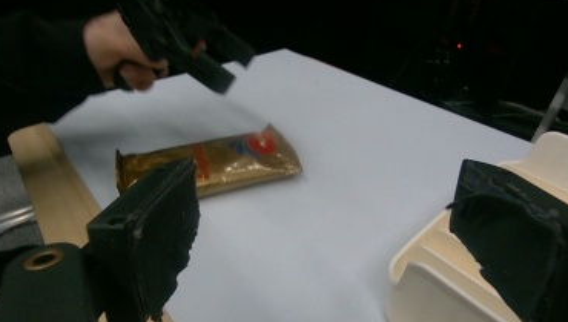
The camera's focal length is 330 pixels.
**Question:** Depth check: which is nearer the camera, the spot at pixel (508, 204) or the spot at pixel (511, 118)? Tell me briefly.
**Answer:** Looks like the spot at pixel (508, 204).

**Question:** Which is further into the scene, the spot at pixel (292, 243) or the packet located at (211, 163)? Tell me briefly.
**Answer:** The packet located at (211, 163), I'd say.

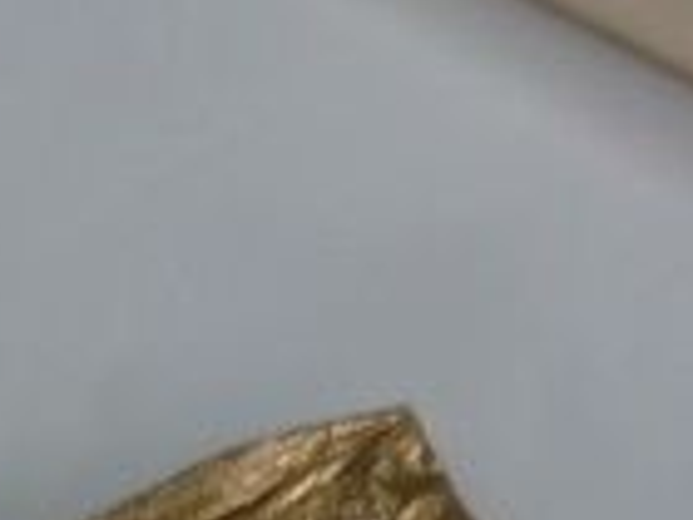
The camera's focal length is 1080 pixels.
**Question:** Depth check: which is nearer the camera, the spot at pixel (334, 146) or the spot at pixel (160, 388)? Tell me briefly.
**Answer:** Looks like the spot at pixel (160, 388).

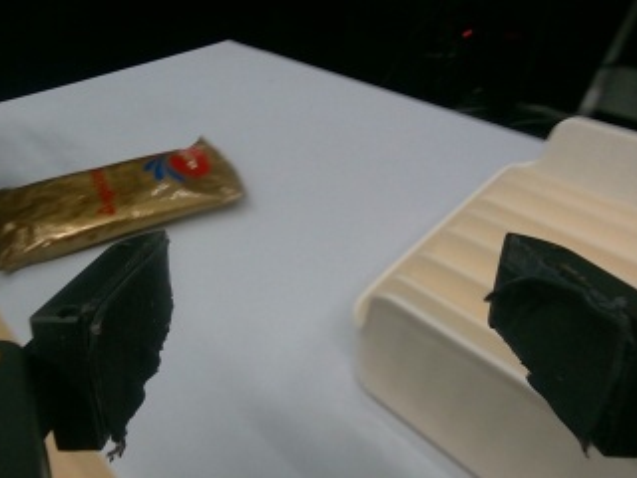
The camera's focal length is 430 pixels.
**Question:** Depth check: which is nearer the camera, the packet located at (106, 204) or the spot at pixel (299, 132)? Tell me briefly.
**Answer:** Looks like the packet located at (106, 204).

